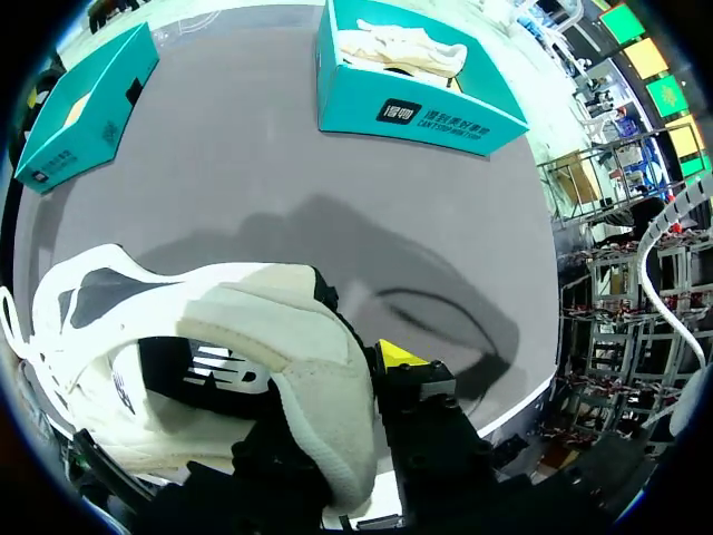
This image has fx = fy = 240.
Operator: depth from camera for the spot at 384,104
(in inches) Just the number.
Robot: 11.0
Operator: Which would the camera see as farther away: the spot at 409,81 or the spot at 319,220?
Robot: spot at 319,220
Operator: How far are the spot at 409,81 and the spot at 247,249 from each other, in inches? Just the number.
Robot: 11.8
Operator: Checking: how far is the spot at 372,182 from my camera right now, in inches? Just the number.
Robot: 13.8
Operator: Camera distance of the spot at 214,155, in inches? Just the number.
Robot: 11.1
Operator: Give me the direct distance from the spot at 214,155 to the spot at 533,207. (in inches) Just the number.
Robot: 27.4
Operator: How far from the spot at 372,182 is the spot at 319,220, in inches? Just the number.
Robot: 4.1
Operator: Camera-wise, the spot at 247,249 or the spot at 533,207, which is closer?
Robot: spot at 247,249
